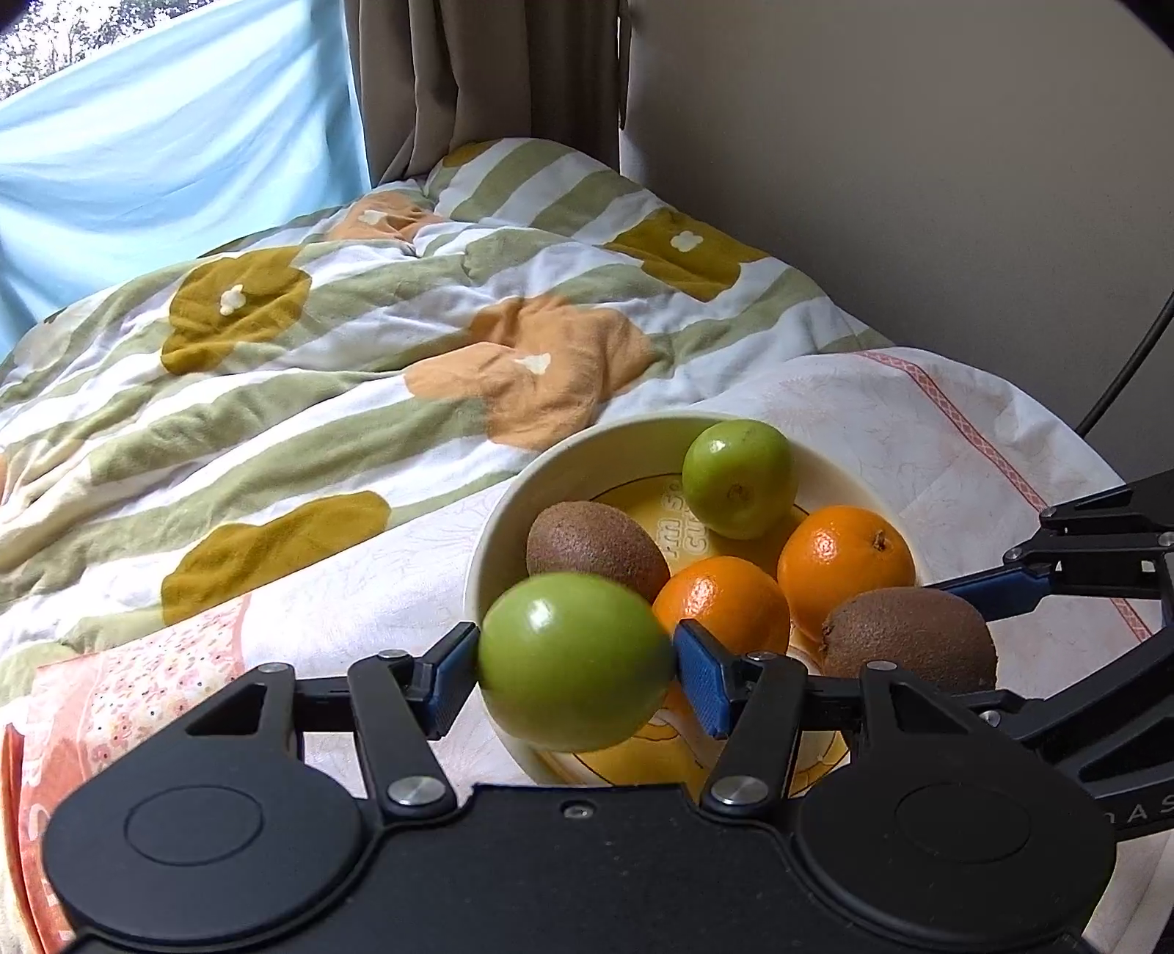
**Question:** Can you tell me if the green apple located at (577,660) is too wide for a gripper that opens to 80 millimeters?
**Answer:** no

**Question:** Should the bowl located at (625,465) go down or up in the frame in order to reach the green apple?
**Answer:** down

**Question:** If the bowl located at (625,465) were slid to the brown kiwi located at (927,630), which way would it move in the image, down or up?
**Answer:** down

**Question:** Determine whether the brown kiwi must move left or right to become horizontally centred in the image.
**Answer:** left

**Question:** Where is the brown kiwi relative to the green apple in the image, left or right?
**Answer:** right

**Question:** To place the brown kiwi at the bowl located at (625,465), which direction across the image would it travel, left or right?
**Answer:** left

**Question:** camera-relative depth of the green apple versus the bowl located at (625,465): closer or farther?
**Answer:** closer

